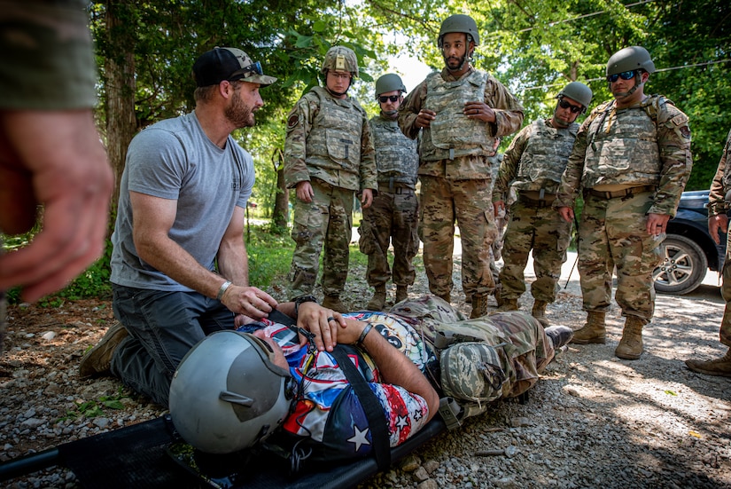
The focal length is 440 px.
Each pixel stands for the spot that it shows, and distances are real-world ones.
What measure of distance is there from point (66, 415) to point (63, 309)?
2122 millimetres

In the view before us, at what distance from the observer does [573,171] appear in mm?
4152

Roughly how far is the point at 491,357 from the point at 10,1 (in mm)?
2211

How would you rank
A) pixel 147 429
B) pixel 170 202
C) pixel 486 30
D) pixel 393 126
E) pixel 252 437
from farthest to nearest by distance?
1. pixel 486 30
2. pixel 393 126
3. pixel 170 202
4. pixel 147 429
5. pixel 252 437

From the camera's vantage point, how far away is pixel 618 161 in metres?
3.63

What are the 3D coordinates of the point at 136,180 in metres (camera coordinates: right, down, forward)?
(-1.18, -0.33, 2.27)

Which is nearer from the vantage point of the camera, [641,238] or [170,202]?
[170,202]

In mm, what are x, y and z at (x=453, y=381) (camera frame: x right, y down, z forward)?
(429, 668, 2148)

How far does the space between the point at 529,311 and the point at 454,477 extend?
134 inches

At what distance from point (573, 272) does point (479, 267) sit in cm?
455

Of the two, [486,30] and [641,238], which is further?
[486,30]

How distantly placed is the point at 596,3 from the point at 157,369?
14.9 metres

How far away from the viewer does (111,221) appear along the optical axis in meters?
4.96

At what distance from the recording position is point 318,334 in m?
2.05

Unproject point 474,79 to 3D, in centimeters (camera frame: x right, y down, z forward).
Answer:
(100, -152, 404)

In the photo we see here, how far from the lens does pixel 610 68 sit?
3.70 meters

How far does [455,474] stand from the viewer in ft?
6.81

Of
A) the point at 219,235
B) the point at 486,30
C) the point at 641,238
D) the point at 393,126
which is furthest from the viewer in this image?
the point at 486,30

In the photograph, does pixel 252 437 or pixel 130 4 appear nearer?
pixel 252 437

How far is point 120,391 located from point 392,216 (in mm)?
3444

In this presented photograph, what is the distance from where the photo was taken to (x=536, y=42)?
10.3m

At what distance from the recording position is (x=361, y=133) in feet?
15.0

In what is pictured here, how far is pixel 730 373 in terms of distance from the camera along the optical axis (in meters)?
3.25
